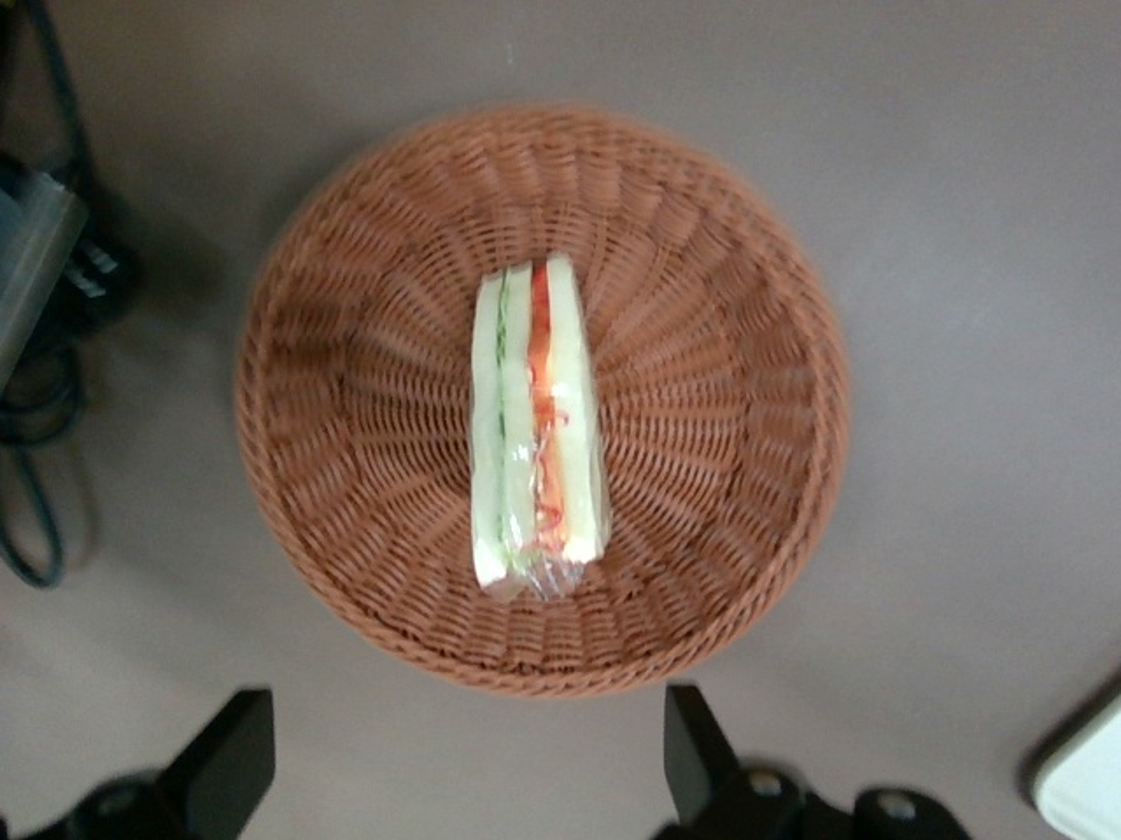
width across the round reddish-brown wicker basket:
28.8 cm
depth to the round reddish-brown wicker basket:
34.6 cm
